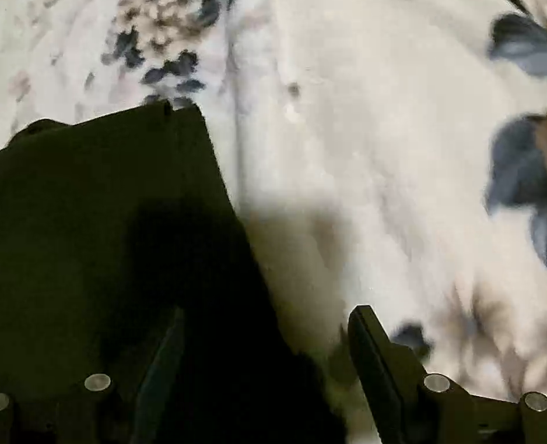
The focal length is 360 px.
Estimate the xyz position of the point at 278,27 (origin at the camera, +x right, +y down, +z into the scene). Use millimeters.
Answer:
(3, -96, 159)

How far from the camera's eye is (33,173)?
5.63 inches

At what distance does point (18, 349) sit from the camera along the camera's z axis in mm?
129

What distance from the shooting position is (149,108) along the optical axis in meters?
0.144

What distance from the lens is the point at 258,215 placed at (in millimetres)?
159

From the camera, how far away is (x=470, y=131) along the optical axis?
0.446 feet

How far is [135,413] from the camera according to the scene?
66 millimetres

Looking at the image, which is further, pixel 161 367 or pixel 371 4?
pixel 371 4

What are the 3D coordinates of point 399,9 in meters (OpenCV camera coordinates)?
(0.061, -0.102, 0.142)

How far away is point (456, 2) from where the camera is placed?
0.135 m

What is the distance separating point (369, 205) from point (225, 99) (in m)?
0.086

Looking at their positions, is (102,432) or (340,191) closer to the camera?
(102,432)

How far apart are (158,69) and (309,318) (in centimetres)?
15.3

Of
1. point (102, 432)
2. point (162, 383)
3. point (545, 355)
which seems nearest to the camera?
point (102, 432)

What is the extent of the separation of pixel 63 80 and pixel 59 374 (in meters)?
0.186

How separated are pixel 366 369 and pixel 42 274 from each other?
0.140 metres

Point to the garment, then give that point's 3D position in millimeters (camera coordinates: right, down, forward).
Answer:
(65, 244), at (-93, 10, 140)

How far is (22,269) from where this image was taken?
0.138 m

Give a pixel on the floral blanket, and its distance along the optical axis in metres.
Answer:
(385, 116), 0.146 metres
